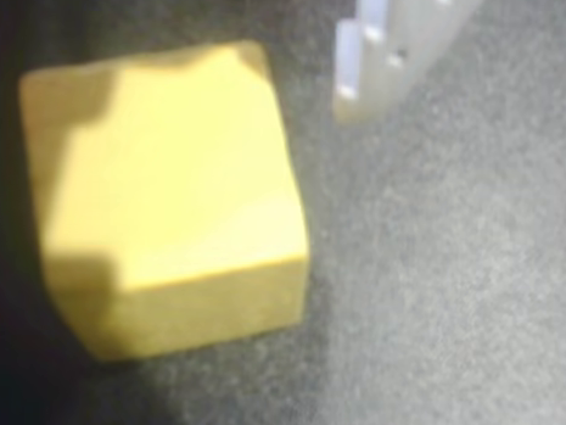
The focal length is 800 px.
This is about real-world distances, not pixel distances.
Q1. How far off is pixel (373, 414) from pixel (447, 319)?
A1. 19 mm

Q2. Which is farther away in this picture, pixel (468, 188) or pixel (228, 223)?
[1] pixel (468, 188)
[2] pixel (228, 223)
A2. [1] pixel (468, 188)

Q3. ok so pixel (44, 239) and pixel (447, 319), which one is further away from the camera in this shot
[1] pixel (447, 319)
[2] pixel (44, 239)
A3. [1] pixel (447, 319)

